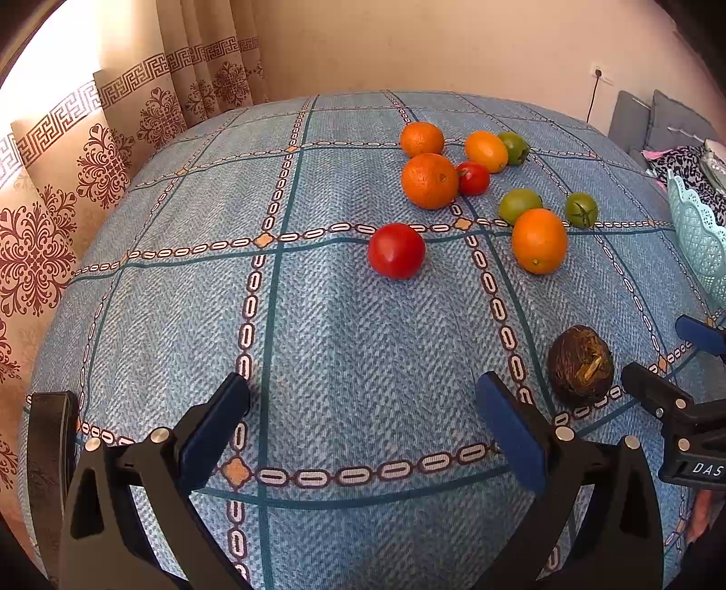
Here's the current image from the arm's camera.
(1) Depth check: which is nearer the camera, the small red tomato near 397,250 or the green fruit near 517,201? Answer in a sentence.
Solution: Out of the small red tomato near 397,250 and the green fruit near 517,201, closest to the camera is the small red tomato.
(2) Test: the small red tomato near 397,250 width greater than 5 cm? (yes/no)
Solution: No.
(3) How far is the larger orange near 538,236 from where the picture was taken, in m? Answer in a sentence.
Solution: The larger orange near 538,236 has a depth from the camera of 0.125 m.
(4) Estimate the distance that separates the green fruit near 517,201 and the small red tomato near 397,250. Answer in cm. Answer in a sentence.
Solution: As the crow flies, the green fruit near 517,201 to the small red tomato near 397,250 is 9.5 cm.
